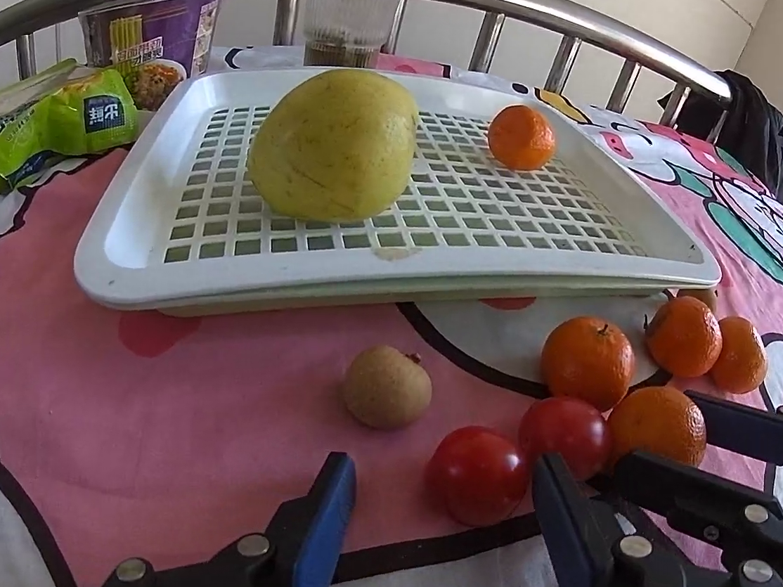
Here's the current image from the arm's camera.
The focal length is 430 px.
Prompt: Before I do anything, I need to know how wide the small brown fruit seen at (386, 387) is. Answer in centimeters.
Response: 2.9 centimeters.

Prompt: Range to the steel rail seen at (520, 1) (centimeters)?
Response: 45.2 centimeters.

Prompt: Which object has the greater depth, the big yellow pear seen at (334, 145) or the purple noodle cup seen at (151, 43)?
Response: The purple noodle cup.

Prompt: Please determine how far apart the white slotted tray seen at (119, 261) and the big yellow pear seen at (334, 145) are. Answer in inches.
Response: 3.5 inches.

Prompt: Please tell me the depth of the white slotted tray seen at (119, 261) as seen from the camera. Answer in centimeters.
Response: 11.9 centimeters.

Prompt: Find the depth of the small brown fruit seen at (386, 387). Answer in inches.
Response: 5.1 inches.

